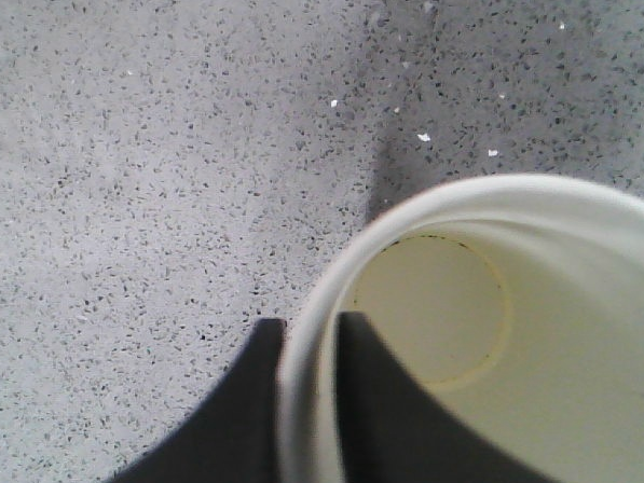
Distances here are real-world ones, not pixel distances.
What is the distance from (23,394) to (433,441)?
24.0cm

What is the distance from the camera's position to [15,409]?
9.91 inches

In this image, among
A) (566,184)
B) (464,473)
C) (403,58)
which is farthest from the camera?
(403,58)

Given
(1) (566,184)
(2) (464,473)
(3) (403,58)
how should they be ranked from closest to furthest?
(2) (464,473) < (1) (566,184) < (3) (403,58)

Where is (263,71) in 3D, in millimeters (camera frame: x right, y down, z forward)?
(-26, -75, 231)

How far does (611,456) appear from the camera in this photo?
0.478 ft

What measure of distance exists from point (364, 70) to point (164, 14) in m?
0.095

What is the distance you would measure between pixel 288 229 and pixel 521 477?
0.174 m

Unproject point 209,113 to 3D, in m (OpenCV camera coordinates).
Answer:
(-0.050, -0.057, 0.235)

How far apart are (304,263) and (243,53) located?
0.318ft

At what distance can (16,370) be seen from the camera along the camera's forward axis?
251 millimetres

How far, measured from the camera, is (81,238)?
0.245 meters

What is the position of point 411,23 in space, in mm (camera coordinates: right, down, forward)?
(38, -92, 222)

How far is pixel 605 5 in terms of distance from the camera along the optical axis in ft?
0.694

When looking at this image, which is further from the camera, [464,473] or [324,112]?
[324,112]

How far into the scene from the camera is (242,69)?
0.232 m

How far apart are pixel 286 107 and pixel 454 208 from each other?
0.134 m

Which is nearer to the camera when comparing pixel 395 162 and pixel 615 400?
pixel 615 400

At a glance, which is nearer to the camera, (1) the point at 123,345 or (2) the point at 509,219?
(2) the point at 509,219

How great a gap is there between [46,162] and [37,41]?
0.057 m

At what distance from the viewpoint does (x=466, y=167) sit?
0.722 ft

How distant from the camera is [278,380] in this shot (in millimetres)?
99

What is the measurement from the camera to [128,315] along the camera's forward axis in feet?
0.798
